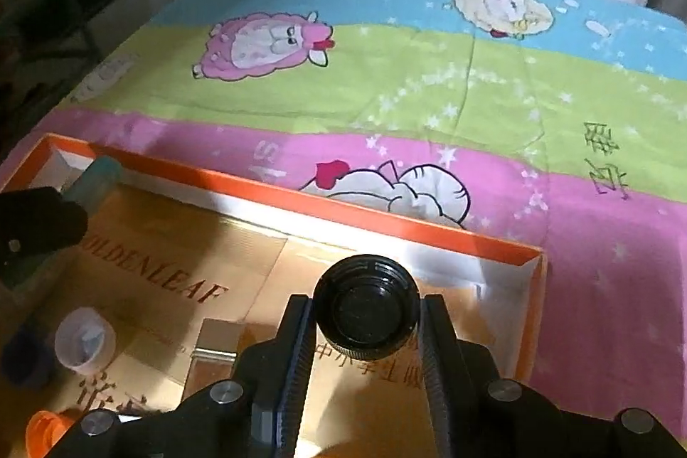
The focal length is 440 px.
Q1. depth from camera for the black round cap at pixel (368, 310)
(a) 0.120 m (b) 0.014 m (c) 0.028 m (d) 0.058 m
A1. (a)

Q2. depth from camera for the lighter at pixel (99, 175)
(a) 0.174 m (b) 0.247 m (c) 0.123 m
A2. (a)

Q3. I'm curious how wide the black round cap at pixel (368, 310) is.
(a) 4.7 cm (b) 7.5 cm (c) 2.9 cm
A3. (c)

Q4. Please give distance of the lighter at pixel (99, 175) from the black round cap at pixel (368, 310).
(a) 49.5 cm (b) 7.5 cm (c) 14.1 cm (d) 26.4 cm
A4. (c)

